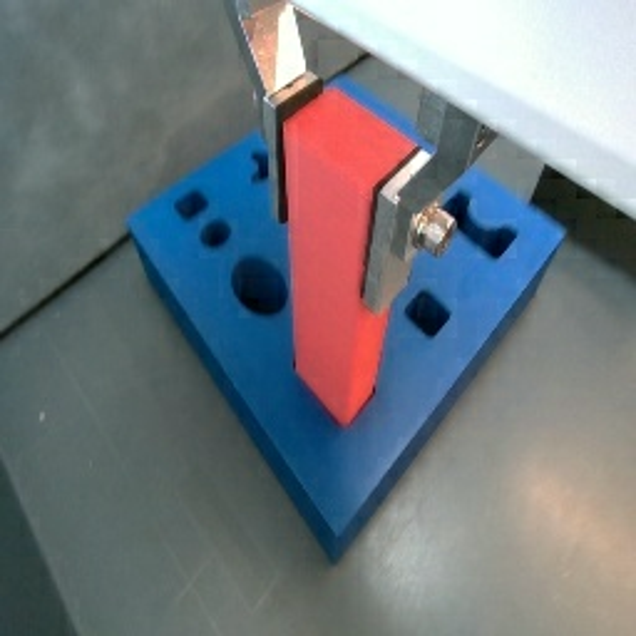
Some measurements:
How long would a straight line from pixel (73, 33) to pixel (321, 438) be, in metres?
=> Straight line: 0.328 metres.
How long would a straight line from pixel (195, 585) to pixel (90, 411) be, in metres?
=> Straight line: 0.124 metres.
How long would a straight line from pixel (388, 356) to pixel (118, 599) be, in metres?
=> Straight line: 0.189 metres.
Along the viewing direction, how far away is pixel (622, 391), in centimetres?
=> I'd say 27.6 centimetres.
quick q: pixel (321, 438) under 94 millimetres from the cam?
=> nope
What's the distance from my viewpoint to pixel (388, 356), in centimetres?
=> Estimated at 23.4 centimetres.
